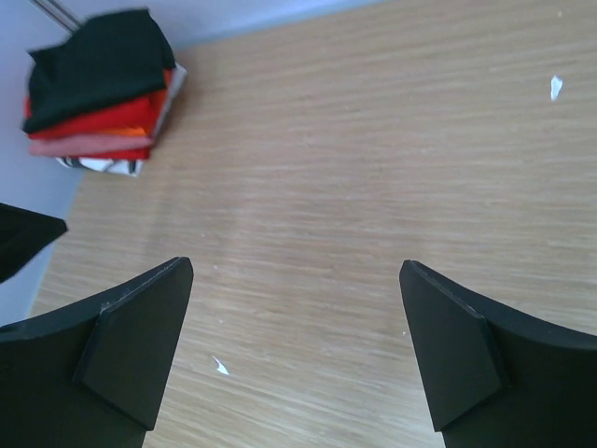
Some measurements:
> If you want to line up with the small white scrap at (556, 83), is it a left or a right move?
right
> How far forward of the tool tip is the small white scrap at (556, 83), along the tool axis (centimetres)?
29 centimetres
